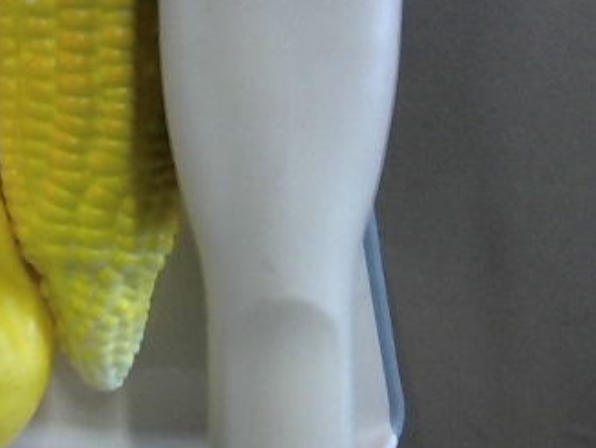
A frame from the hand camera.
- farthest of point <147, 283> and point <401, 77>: point <401, 77>
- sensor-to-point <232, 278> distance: 13.0 cm
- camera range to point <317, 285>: 12.9 cm
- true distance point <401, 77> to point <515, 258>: 5.3 cm
